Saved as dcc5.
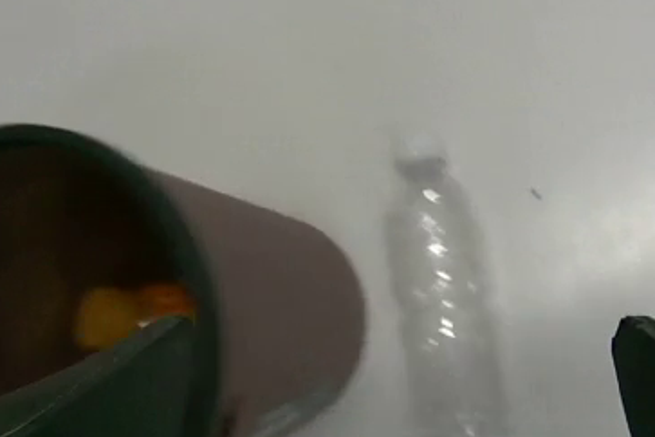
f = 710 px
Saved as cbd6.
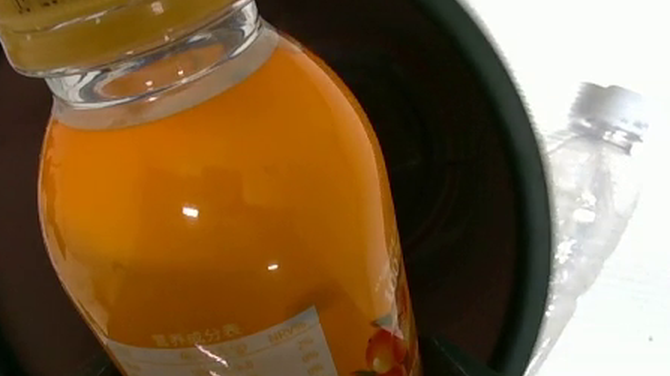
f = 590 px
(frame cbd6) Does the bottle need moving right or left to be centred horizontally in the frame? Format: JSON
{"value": "right"}
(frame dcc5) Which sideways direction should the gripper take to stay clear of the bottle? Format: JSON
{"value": "left"}
